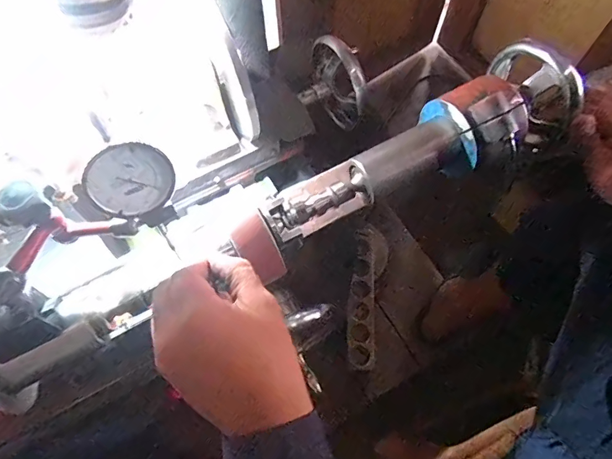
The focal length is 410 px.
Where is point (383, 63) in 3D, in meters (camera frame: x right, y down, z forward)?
(0.316, -0.679, 1.690)

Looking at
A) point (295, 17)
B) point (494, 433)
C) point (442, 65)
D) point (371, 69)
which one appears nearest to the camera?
point (494, 433)

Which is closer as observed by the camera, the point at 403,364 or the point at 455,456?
the point at 455,456

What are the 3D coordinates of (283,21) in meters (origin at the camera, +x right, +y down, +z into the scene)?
(-0.046, -0.414, 0.821)

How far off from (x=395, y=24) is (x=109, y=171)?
4.916ft

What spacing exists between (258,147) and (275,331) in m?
0.30

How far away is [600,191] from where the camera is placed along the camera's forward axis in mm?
404

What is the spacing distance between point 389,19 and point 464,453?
141.2 cm

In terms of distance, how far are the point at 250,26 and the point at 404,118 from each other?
2.982 feet

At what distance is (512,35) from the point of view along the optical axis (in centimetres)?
135.6

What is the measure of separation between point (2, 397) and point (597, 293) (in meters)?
0.60

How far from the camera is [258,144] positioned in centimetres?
51.7

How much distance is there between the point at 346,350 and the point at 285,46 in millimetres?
661

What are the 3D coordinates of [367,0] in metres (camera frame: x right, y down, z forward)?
(0.214, -0.795, 1.433)

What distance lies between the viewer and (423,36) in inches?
60.28

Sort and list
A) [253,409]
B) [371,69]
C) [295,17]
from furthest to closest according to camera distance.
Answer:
1. [371,69]
2. [295,17]
3. [253,409]

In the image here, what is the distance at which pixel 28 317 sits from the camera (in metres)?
0.28

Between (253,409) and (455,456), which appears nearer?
(253,409)

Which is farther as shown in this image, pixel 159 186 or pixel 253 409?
pixel 159 186

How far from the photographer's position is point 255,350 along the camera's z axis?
26.8 cm

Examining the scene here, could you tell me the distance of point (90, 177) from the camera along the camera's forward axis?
0.844ft

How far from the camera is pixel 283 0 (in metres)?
0.78

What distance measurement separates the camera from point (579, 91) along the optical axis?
38.1 cm
